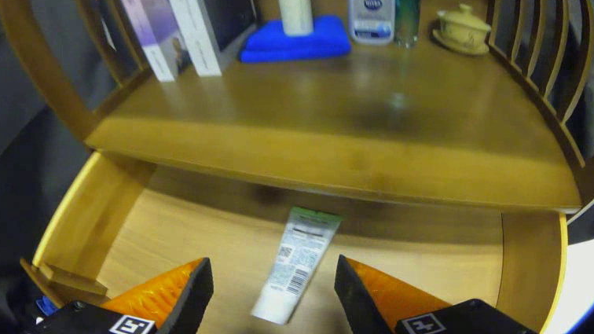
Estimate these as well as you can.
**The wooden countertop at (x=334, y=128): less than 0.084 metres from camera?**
no

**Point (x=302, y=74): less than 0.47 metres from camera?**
yes

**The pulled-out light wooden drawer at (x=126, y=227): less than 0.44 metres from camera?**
yes

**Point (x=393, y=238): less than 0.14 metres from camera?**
no

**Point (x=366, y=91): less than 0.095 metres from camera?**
no

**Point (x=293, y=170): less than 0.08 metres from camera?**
no

